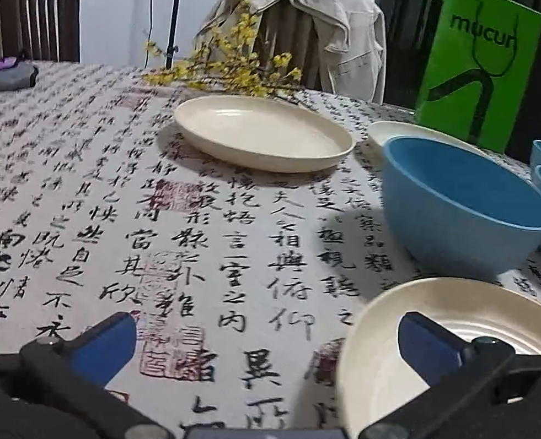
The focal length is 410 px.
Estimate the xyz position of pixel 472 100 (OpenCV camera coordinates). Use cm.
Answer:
(35.9, -21.1, 64.9)

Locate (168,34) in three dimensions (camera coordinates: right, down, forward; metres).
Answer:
(-0.465, -0.842, 1.710)

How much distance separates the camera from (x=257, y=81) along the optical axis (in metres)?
0.596

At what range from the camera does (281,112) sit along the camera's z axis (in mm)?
537

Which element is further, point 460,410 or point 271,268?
point 271,268

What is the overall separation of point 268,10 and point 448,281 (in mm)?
1248

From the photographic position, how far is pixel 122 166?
1.197ft

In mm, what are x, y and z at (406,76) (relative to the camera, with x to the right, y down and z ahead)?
(1160, -1222, 3242)

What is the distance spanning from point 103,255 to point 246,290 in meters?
0.097

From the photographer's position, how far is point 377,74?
132.3 centimetres

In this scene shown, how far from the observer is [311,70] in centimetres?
133.6

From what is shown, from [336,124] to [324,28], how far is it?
36.17 inches

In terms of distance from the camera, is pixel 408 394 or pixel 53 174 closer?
pixel 408 394

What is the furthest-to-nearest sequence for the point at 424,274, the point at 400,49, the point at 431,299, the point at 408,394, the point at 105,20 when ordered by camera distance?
1. the point at 400,49
2. the point at 105,20
3. the point at 424,274
4. the point at 431,299
5. the point at 408,394

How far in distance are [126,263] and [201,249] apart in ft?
0.173

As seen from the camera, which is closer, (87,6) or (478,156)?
(478,156)

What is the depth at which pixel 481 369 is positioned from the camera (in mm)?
79

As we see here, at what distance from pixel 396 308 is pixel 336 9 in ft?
4.035

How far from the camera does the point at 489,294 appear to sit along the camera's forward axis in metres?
0.249

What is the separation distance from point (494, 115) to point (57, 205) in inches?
27.47

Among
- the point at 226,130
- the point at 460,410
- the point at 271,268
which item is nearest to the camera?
the point at 460,410

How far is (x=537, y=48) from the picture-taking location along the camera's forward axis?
22.47 inches

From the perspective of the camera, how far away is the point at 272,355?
21.3 centimetres
